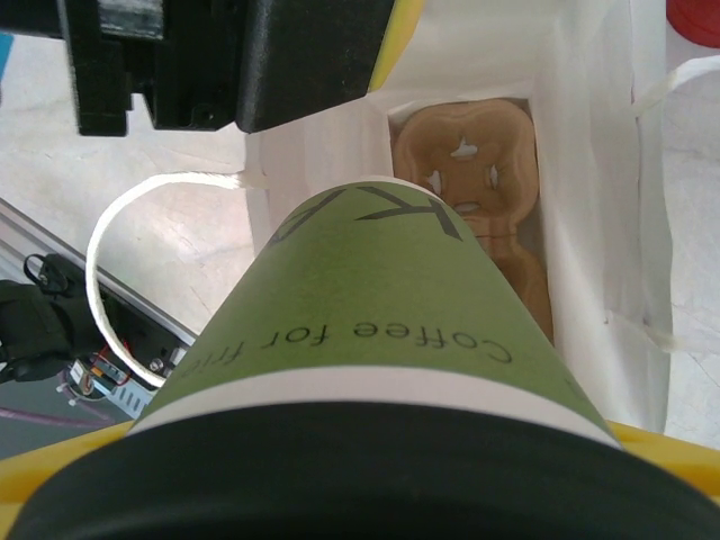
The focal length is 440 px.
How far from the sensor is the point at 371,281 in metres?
0.079

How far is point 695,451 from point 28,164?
64.7 centimetres

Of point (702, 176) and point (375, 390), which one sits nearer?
point (375, 390)

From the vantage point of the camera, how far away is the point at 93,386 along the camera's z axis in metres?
0.509

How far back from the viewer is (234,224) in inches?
17.65

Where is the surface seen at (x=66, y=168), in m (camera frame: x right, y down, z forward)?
(-0.330, -0.119, 0.502)

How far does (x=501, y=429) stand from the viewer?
0.167 ft

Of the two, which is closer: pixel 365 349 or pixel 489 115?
pixel 365 349

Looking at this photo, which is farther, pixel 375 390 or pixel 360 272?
pixel 360 272

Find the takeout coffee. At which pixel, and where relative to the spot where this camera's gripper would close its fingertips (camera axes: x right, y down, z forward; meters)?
(371, 305), offset (0.001, -0.030, -0.021)

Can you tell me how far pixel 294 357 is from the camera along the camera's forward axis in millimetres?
61

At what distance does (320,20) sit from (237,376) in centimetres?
8.3

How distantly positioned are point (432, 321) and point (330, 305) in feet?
0.055

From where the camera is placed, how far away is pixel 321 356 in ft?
0.200

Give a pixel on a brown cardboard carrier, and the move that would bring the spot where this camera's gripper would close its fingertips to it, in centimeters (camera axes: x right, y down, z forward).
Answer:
(467,181), offset (9.4, -11.1, 28.1)

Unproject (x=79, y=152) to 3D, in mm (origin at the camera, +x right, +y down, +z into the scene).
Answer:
(-311, -135, 495)

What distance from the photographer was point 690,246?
0.339 m

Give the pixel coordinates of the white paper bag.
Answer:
(585, 135)

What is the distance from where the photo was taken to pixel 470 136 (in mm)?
359

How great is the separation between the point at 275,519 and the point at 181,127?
97 mm
